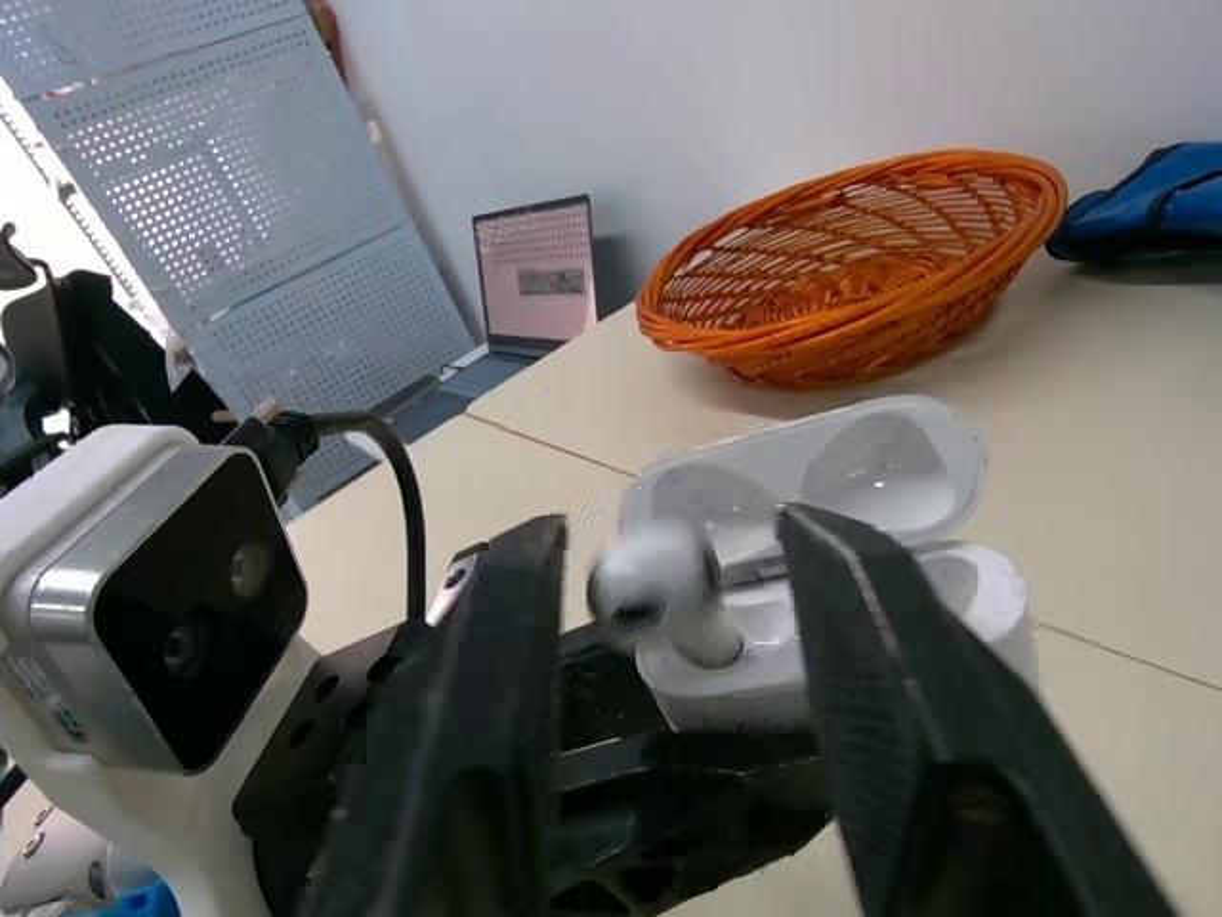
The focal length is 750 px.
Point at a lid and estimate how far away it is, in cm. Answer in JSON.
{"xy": [898, 463], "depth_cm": 11.4}
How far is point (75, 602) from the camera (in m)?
0.10
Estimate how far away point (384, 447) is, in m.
0.20
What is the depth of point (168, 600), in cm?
11.2
